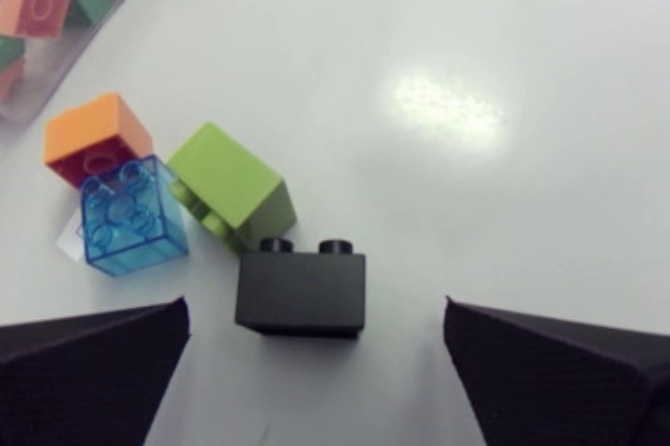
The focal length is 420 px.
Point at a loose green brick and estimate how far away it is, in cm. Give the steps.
Pixel: (232, 180)
Opposite edges: (201, 221), (262, 160)
Apparent size = sqrt((262 - 201)**2 + (221 - 160)**2) = 86 px
Actual size ~ 2.5 cm
Depth = focal length * actual size / apparent size = 420 * 2.5 / 86 = 12.2 cm
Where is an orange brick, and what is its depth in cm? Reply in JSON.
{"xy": [98, 133], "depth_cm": 12.3}
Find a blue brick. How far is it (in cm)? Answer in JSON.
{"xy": [133, 217], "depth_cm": 12.4}
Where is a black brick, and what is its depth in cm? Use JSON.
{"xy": [300, 289], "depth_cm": 9.9}
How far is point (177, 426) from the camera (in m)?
0.115
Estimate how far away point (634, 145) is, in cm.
14.0
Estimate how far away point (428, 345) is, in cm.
12.0
